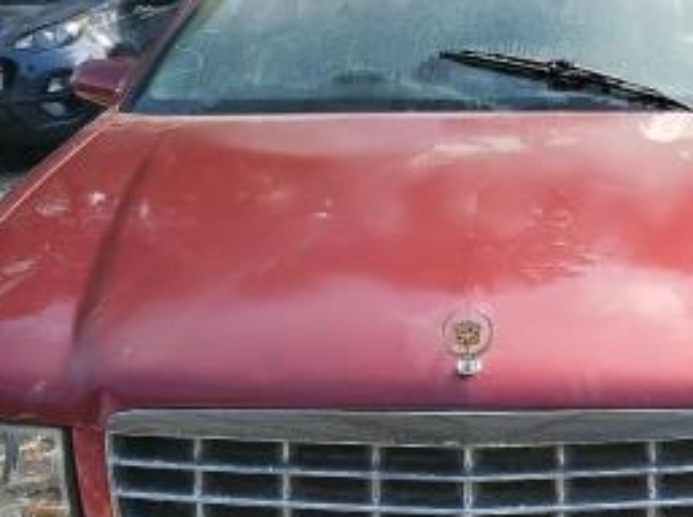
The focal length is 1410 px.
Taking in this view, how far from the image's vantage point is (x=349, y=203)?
8.37ft

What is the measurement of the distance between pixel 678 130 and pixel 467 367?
1.17m

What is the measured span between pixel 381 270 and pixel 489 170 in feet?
1.62

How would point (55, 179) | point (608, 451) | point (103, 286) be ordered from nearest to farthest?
point (608, 451)
point (103, 286)
point (55, 179)

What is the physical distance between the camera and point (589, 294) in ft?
7.07

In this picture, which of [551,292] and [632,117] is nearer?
[551,292]

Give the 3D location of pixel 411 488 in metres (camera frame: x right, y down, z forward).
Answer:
(0.09, 0.33, 1.98)

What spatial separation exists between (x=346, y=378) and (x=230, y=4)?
2014mm

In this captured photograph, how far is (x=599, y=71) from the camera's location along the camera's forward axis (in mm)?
3261

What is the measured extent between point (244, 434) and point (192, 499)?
0.14 m

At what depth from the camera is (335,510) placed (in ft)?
6.56

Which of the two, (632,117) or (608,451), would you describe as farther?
(632,117)

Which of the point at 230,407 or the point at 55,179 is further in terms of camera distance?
the point at 55,179

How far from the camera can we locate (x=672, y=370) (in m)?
1.97

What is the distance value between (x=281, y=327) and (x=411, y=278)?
0.23 m

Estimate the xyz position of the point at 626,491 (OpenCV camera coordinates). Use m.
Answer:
(0.40, 0.33, 1.95)

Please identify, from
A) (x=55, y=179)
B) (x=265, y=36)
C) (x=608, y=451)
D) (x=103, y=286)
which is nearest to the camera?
(x=608, y=451)

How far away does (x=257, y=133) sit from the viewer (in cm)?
306

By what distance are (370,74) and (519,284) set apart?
128cm

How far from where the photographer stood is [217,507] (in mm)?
2049

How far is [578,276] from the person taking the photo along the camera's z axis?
7.26 feet

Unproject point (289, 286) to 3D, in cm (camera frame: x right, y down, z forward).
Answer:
(-9, 5, 225)

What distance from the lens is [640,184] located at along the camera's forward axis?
259 cm
